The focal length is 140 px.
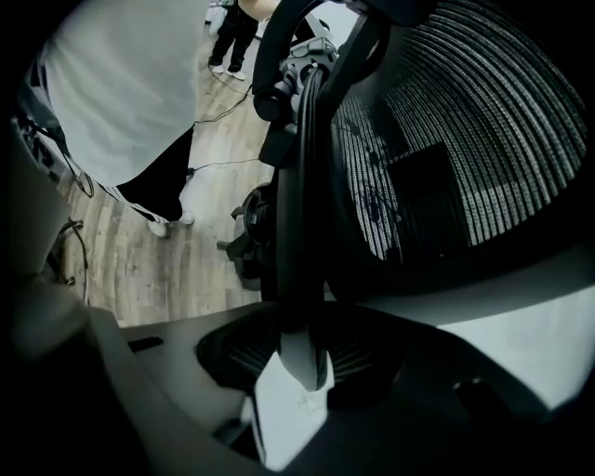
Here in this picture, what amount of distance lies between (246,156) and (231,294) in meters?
1.19

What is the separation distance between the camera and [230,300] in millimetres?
905

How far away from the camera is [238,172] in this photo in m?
1.10

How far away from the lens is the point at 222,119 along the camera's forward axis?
1.04 m

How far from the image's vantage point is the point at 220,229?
95.6 cm

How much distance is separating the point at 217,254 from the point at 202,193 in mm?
462

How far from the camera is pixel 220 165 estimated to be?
1.01 m

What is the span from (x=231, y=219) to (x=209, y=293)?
1.829 feet

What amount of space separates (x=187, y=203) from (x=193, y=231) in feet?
0.68

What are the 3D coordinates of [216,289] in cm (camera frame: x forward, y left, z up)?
(86.2, 58.5, -37.9)

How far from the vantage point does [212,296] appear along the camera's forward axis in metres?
0.84

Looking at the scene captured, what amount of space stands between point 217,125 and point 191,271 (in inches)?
50.91

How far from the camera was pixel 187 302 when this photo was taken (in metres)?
0.72

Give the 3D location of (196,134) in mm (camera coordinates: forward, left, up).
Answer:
(881, 878, 859)

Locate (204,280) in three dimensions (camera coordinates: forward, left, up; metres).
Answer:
(0.824, 0.652, -0.306)

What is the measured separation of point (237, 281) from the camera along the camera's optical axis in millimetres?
971

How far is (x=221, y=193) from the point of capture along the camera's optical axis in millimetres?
993

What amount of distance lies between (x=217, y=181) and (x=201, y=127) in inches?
22.52
